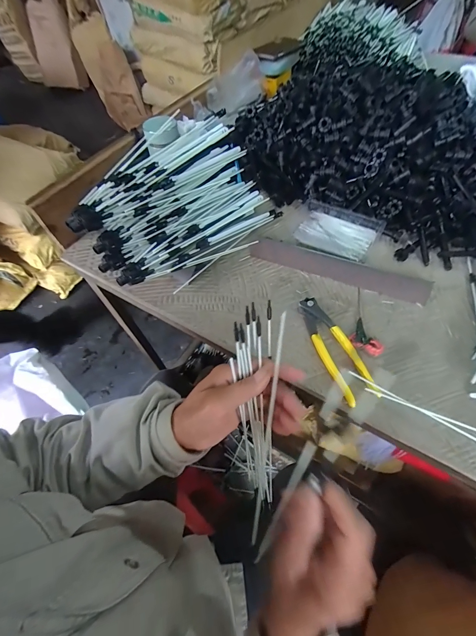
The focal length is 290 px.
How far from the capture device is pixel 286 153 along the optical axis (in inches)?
23.84

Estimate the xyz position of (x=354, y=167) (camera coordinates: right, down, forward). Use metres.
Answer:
(0.220, -0.284, 0.555)

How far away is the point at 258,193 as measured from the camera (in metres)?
0.540

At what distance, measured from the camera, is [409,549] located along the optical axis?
0.885 meters

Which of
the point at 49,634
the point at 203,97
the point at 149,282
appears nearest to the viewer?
the point at 49,634

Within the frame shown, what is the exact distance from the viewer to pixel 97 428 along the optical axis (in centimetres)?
29.8

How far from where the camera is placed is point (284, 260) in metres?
0.504

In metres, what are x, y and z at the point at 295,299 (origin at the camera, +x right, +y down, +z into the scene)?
(0.090, -0.029, 0.457)

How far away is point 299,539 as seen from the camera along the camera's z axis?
0.204 m

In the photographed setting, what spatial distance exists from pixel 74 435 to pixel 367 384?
344mm

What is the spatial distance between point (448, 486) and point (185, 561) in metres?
0.936

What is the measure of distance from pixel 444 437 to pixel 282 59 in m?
0.921

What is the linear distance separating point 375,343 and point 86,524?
1.235 feet

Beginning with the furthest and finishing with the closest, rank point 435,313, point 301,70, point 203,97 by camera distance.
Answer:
point 301,70, point 203,97, point 435,313

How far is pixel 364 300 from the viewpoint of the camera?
45.5cm

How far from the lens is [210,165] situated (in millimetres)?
490

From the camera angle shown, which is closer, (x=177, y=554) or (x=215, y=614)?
(x=215, y=614)

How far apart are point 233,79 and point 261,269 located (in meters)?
0.567

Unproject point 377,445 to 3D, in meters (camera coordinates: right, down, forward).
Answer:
(0.343, 0.313, 0.723)

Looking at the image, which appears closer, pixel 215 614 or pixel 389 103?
pixel 215 614

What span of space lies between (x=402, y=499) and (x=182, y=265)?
1.057 m

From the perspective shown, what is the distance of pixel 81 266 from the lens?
0.531 meters

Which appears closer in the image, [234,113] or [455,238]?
[455,238]
